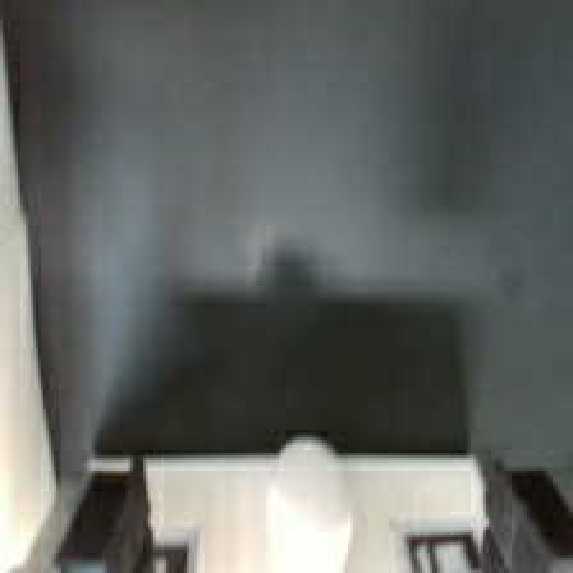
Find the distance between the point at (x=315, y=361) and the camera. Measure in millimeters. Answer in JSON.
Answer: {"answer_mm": 107}
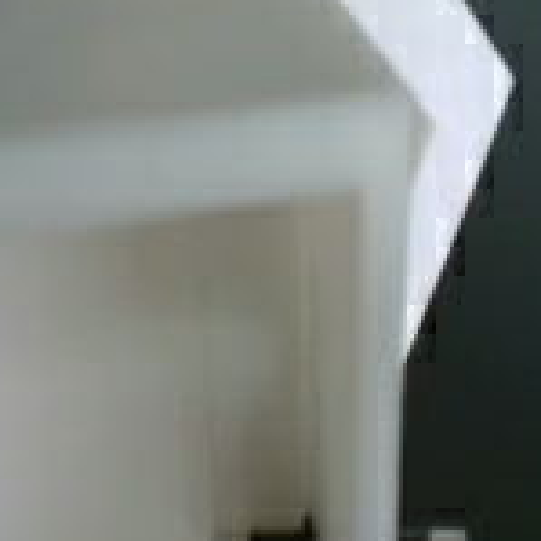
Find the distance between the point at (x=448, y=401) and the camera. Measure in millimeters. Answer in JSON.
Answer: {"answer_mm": 229}
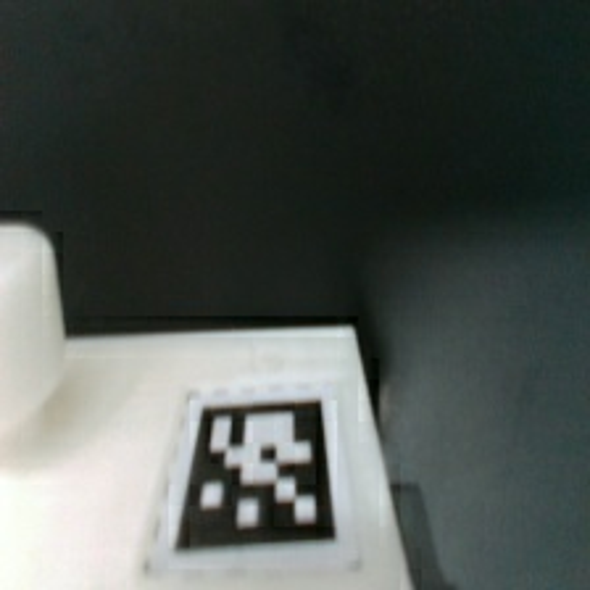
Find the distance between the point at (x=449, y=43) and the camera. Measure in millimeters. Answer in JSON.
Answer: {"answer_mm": 74}
